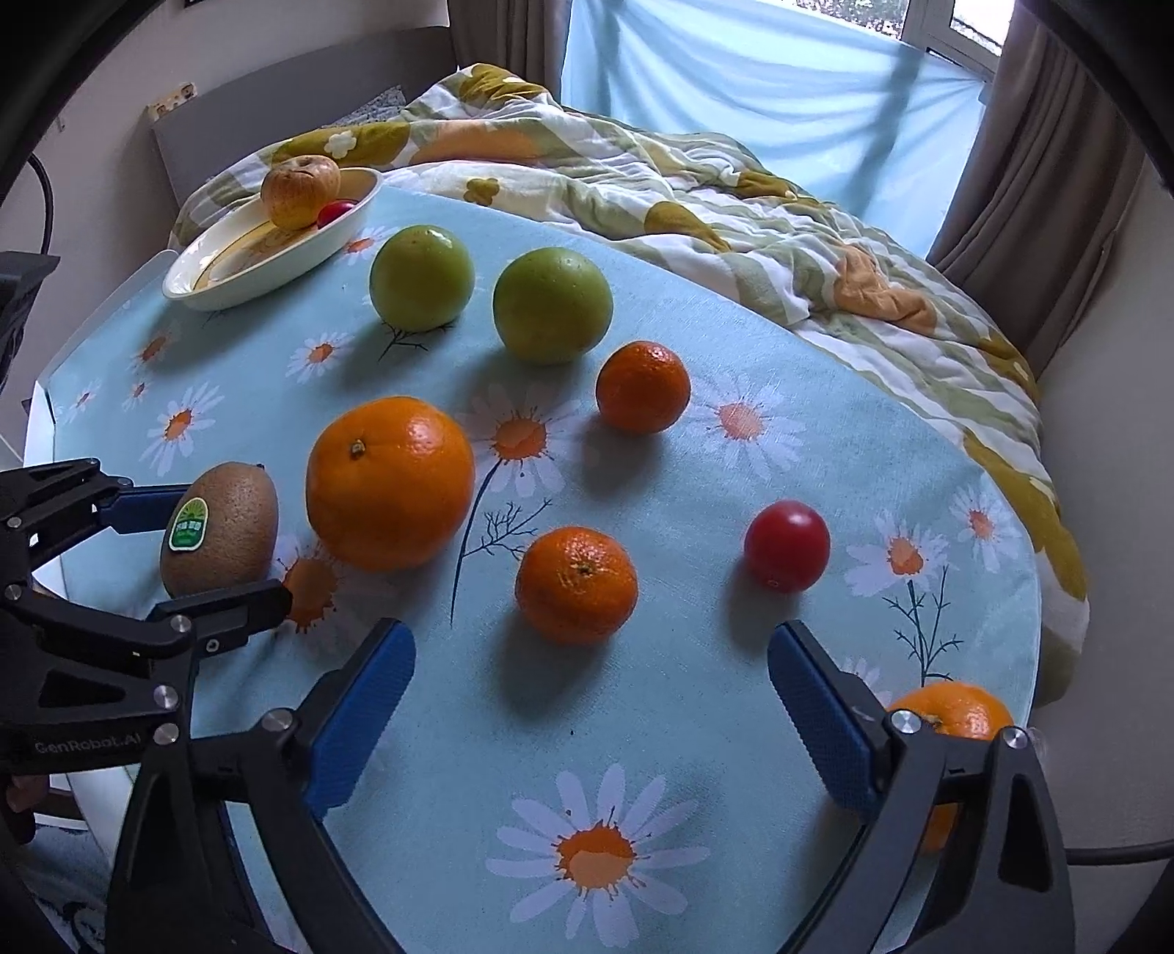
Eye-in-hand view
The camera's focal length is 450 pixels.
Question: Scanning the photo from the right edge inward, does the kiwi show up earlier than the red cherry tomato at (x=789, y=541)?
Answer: No.

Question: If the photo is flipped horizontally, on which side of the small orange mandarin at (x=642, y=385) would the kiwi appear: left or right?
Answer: Right.

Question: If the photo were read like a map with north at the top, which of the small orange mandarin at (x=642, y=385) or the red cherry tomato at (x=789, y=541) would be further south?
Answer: The red cherry tomato.

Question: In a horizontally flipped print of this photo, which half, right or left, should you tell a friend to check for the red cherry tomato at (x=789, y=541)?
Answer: Left.

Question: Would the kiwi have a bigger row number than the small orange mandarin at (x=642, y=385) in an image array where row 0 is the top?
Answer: Yes.

